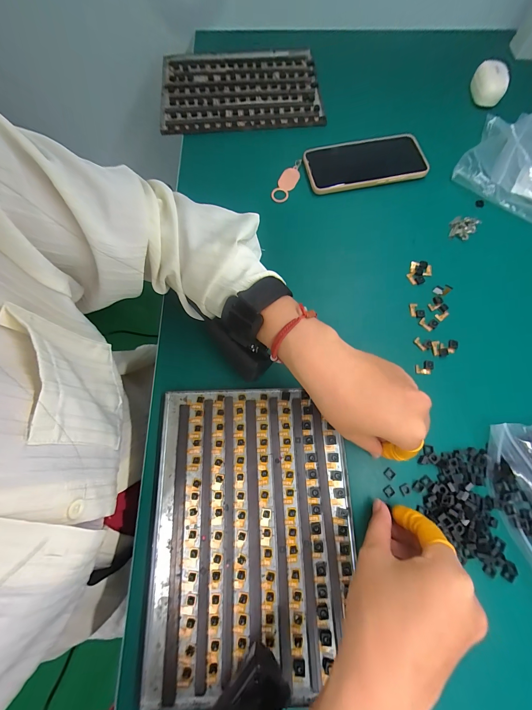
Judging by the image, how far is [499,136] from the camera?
39.5 centimetres

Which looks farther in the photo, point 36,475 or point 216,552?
point 216,552

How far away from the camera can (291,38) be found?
0.528 metres

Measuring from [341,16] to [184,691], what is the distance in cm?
86.0

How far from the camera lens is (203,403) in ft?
0.968

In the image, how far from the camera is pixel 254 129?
0.415m

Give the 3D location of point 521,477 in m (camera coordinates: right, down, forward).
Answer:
(0.218, 0.105, 0.239)

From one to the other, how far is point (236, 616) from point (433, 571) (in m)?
0.167

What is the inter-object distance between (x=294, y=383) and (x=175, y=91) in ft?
1.634

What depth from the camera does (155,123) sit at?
0.409 m

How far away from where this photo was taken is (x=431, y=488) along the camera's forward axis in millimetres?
265

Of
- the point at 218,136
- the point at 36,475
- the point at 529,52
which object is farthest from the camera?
the point at 529,52

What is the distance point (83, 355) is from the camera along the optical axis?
255 mm

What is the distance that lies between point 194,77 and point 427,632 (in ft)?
2.278

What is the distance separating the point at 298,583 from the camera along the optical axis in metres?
0.245

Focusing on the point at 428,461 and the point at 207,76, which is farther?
the point at 207,76

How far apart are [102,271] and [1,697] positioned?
28.4 centimetres

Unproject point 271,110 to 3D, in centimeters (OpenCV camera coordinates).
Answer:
(0.8, -37.0, 42.5)

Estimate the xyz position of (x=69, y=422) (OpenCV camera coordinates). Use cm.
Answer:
(-13.9, 4.8, 19.8)

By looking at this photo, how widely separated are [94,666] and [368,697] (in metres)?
1.035

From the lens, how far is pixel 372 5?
461 mm

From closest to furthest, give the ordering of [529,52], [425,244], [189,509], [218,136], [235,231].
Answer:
[235,231] < [189,509] < [425,244] < [218,136] < [529,52]
